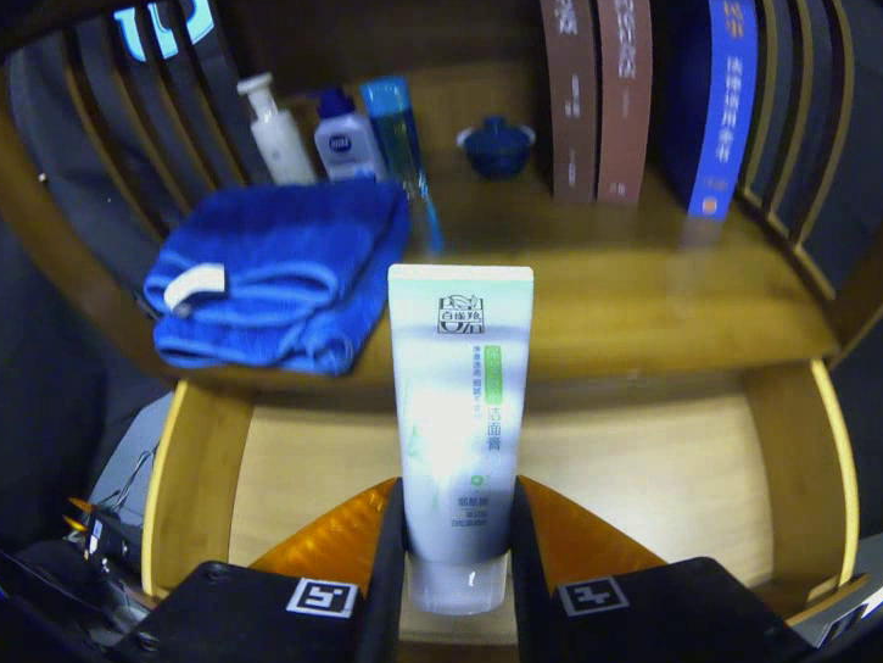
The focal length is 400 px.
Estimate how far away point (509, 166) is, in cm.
34.7
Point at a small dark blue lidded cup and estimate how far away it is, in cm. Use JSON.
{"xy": [497, 146], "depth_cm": 32.5}
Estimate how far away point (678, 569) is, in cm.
6.2
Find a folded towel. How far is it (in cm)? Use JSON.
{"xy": [275, 273], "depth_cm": 22.6}
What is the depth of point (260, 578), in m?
0.062
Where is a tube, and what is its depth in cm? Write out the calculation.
Pixel: (459, 407)
Edges: (400, 439), (519, 439)
Size in the image = 519 − 400 = 119 px
Actual size ≈ 3.6 cm
Distance = focal length × actual size / size in the image = 400 × 3.6 / 119 = 12.1 cm
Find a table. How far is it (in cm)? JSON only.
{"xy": [647, 297], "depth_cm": 24.5}
